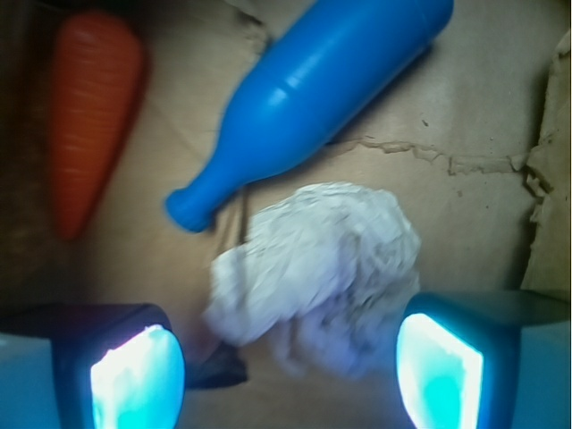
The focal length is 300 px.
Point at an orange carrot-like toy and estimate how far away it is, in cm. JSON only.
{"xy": [98, 62], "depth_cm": 10.2}
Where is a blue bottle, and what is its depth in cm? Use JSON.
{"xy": [349, 46], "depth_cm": 8.0}
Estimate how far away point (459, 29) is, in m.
0.096
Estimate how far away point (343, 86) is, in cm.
8.4
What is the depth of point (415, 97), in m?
0.103
